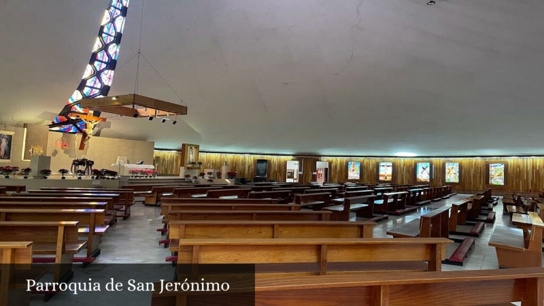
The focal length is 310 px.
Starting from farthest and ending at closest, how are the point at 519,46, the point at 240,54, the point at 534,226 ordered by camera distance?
the point at 240,54
the point at 519,46
the point at 534,226

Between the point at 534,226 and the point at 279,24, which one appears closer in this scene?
the point at 534,226

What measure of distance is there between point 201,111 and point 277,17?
536cm

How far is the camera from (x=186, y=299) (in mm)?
1393

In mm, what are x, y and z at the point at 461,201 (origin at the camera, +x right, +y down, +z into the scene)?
(3508, 898, 5684)

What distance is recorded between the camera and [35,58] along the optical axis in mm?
7535

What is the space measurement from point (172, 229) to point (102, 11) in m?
6.27

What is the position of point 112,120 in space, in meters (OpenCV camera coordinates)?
(-6.36, -1.29, 12.30)

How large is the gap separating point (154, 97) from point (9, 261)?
8.70 m

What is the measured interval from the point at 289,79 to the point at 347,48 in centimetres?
213

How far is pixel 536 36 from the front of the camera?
502 centimetres

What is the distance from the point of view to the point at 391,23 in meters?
5.71

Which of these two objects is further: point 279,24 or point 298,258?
point 279,24

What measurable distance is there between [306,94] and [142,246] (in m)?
6.71

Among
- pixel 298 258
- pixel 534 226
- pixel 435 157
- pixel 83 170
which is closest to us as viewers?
pixel 298 258

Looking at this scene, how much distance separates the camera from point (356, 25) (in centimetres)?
605

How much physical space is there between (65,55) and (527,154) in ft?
60.6

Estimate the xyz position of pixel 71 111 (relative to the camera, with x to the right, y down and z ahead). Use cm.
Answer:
(-540, -111, 828)

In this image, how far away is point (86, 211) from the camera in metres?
2.94

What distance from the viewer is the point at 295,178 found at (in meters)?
18.9

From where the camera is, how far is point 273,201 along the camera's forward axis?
5094mm

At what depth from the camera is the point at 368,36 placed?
20.8 ft

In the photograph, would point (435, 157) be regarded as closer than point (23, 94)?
No
